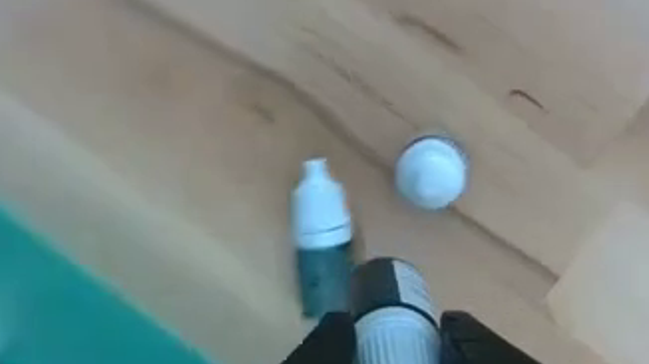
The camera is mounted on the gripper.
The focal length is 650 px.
Suppose a toy car drives from the cap seen at (x=432, y=164) straight to the photo's right side. Does it have to cross the middle of the photo?
No.
Which way should the cap seen at (x=432, y=164) be pushed to move it toward the nearest side edge of the photo, right or left?
Right.
